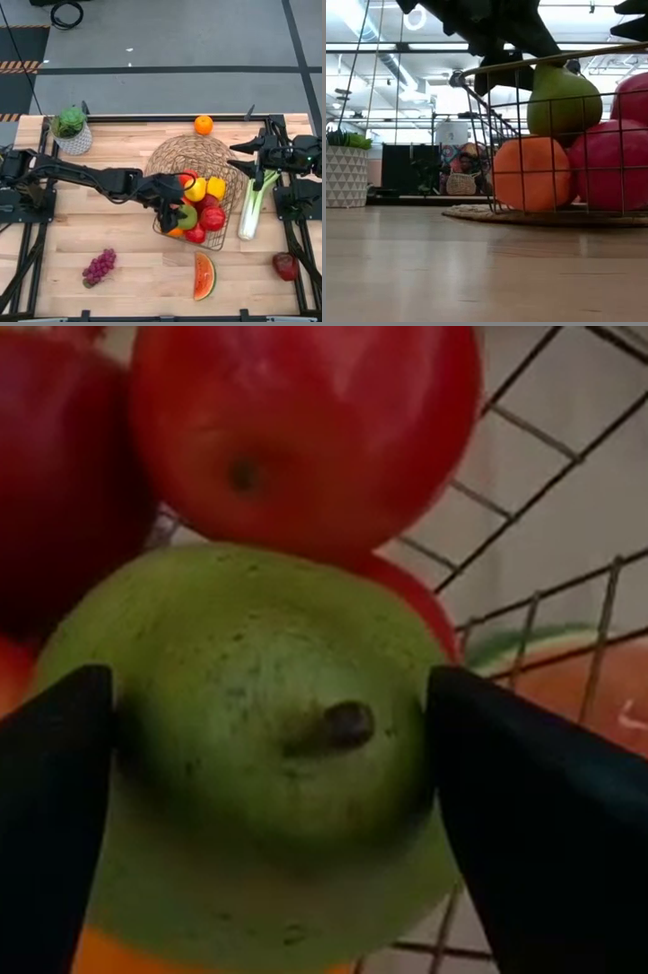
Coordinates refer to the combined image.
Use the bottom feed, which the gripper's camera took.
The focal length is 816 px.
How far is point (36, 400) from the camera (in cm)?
19.3
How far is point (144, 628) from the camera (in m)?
0.111
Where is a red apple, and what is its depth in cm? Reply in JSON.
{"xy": [310, 374], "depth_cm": 15.8}
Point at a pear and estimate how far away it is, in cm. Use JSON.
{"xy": [255, 748], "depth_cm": 9.3}
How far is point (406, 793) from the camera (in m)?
0.096
